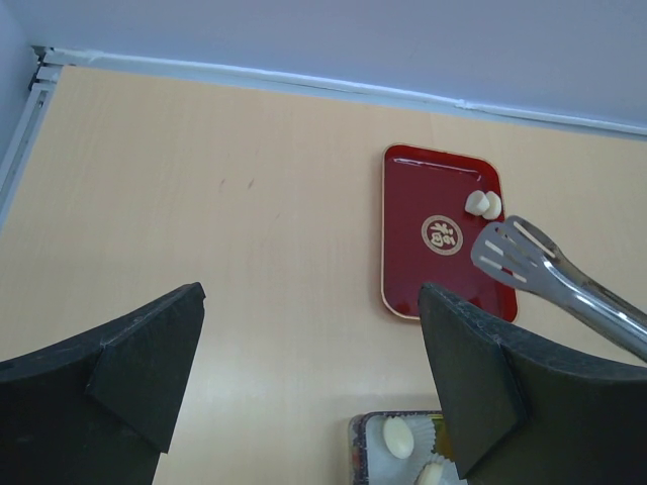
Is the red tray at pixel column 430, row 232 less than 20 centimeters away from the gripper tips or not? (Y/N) N
